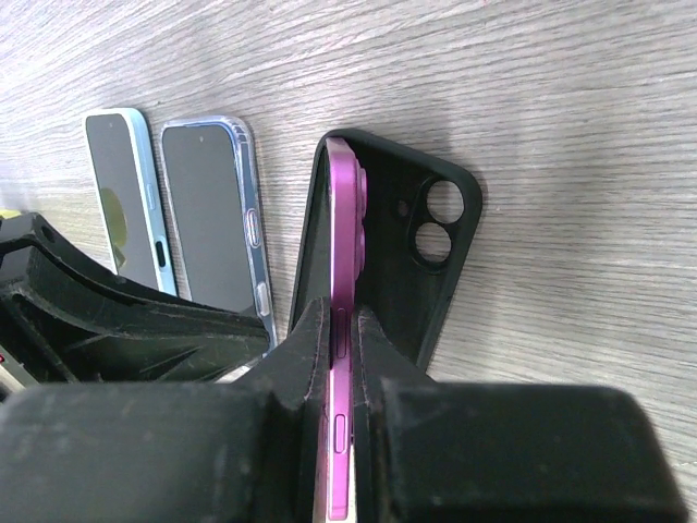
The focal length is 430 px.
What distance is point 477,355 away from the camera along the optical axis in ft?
0.57

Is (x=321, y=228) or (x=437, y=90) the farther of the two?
(x=321, y=228)

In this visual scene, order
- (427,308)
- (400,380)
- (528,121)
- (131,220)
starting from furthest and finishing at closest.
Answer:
(131,220) → (427,308) → (528,121) → (400,380)

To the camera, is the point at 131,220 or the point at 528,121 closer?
the point at 528,121

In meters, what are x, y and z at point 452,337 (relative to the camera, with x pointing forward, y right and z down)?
(0.179, 0.043, 0.032)

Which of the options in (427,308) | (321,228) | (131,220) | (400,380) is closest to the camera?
(400,380)

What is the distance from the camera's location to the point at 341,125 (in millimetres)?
184

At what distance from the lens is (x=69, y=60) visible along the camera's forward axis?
0.32m

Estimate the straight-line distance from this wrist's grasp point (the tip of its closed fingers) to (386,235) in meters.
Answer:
0.05

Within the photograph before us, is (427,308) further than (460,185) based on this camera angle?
Yes

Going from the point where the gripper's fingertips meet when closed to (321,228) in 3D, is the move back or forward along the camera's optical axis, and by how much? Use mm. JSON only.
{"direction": "forward", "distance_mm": 52}

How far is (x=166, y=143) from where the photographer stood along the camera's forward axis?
24.9 centimetres

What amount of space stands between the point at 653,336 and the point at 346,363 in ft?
0.32

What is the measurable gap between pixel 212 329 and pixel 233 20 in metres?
0.15

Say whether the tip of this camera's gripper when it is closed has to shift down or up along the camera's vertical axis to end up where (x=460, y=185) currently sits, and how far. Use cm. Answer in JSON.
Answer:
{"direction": "up", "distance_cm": 4.5}

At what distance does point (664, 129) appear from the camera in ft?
0.39

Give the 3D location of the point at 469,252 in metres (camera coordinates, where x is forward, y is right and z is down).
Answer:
(0.164, 0.046, -0.003)

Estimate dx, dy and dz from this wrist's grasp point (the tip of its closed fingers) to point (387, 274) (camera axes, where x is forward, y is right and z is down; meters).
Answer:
(0.037, 0.019, -0.012)

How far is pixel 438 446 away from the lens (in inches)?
1.30

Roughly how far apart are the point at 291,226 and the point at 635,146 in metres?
0.15

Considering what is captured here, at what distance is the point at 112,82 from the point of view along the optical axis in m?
0.29

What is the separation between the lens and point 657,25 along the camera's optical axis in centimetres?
11.3

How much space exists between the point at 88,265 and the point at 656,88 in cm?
21.2

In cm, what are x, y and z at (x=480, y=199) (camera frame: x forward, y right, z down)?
(15.3, 4.7, -2.2)

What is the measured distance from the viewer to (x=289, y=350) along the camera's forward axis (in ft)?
0.32

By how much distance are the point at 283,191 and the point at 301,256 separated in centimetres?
3.5

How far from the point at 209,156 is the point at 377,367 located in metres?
0.18
